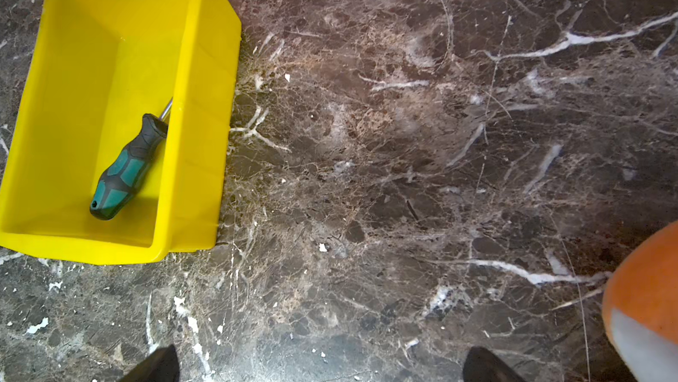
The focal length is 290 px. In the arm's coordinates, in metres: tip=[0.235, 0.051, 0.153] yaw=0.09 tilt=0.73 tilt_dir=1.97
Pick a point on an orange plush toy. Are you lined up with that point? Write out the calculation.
Orange plush toy: at (643, 305)
Going straight down, the gripper lands at: (363, 303)
Offset right in the image ≈ 0.145 m
Offset up in the image ≈ 0.010 m
Image right, in the arm's axes = (cos(yaw), sin(yaw)) = (cos(0.09), sin(0.09)) = (0.996, 0.090)
Image up, in the arm's axes = (-sin(yaw), cos(yaw)) = (-0.090, 0.996)
Move = offset right × image right + offset up × image up = 0.145 × (0.996, 0.090) + 0.010 × (-0.090, 0.996) = (0.144, 0.023) m
Target = tip + move = (0.235, 0.051) + (0.144, 0.023) = (0.379, 0.074) m
Length of the move = √(0.144² + 0.023²) = 0.146 m
Lined up (within 0.02 m)? 0.146 ≥ 0.02, so no
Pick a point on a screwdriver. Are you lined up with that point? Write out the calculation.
Screwdriver: at (120, 180)
Going straight down, the gripper lands at: (363, 303)
Offset right in the image ≈ -0.211 m
Offset up in the image ≈ 0.098 m
Image right, in the arm's axes = (cos(yaw), sin(yaw)) = (cos(0.09), sin(0.09)) = (0.996, 0.090)
Image up, in the arm's axes = (-sin(yaw), cos(yaw)) = (-0.090, 0.996)
Move = offset right × image right + offset up × image up = -0.211 × (0.996, 0.090) + 0.098 × (-0.090, 0.996) = (-0.219, 0.079) m
Target = tip + move = (0.235, 0.051) + (-0.219, 0.079) = (0.016, 0.130) m
Length of the move = √((-0.219)² + 0.079²) = 0.233 m
Lined up (within 0.02 m)? 0.233 ≥ 0.02, so no
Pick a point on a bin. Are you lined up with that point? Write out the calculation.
Bin: at (140, 30)
Going straight down, the gripper lands at: (363, 303)
Offset right in the image ≈ -0.225 m
Offset up in the image ≈ 0.258 m
Image right, in the arm's axes = (cos(yaw), sin(yaw)) = (cos(0.09), sin(0.09)) = (0.996, 0.090)
Image up, in the arm's axes = (-sin(yaw), cos(yaw)) = (-0.090, 0.996)
Move = offset right × image right + offset up × image up = -0.225 × (0.996, 0.090) + 0.258 × (-0.090, 0.996) = (-0.247, 0.237) m
Target = tip + move = (0.235, 0.051) + (-0.247, 0.237) = (-0.012, 0.288) m
Length of the move = √((-0.247)² + 0.237²) = 0.342 m
Lined up (within 0.02 m)? 0.342 ≥ 0.02, so no
